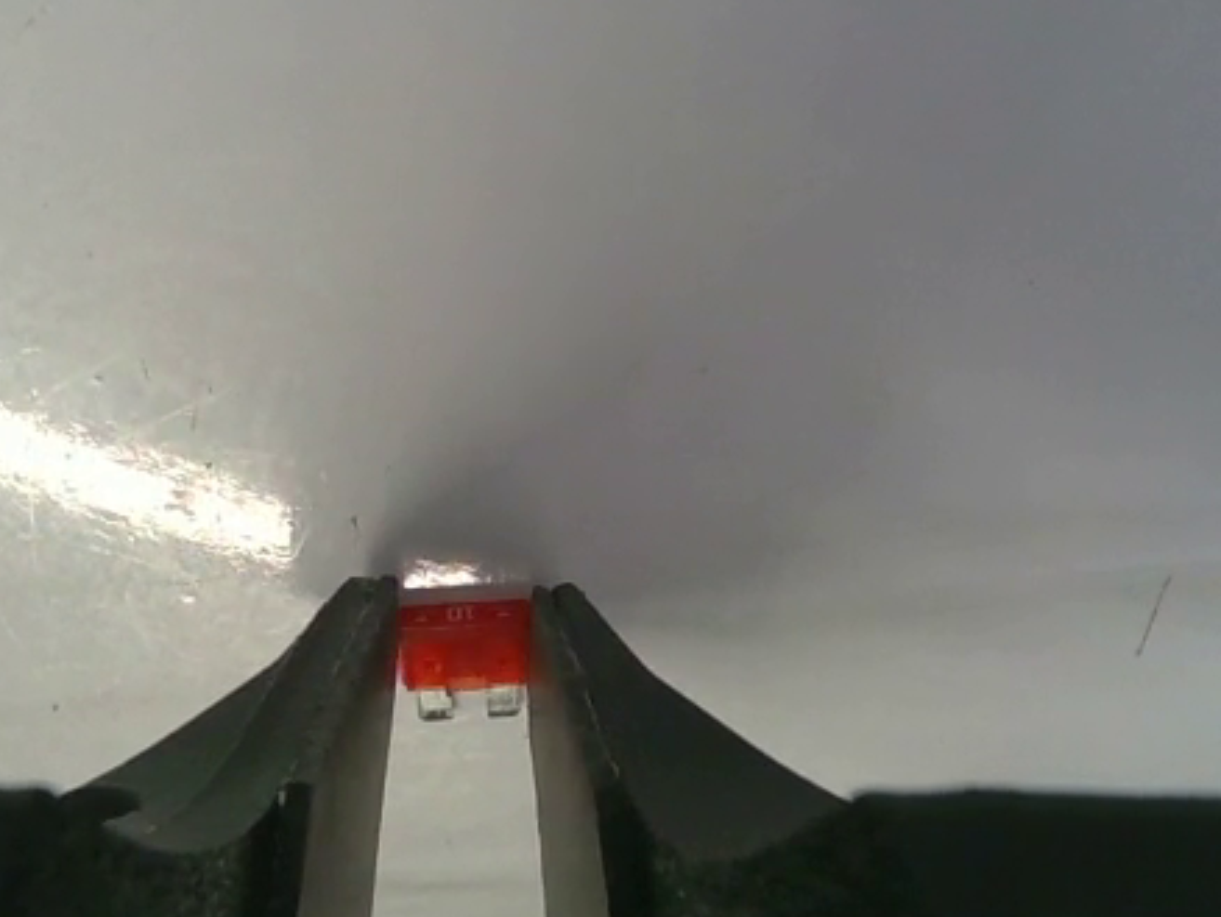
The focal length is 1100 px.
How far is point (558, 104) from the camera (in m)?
0.124
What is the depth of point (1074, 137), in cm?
12.5
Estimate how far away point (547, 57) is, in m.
0.122
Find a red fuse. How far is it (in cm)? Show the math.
Location: (464, 634)
Endpoints: (465, 589), (465, 692)
Apparent size = 692 - 589 = 103 px
Physical size ~ 1.4 cm
Distance = focal length * physical size / apparent size = 1100 * 1.4 / 103 = 15.0 cm
